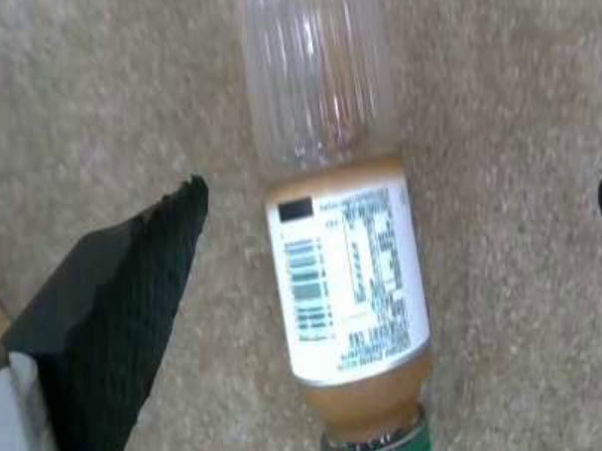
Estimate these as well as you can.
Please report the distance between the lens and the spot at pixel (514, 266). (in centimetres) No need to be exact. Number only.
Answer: 19
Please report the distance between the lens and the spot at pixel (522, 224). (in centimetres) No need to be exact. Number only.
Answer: 19
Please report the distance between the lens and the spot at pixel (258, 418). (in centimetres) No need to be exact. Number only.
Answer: 24
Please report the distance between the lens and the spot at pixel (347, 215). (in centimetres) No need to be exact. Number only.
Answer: 16
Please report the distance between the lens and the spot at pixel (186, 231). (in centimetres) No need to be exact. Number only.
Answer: 12
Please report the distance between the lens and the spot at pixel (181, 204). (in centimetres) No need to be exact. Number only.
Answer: 12
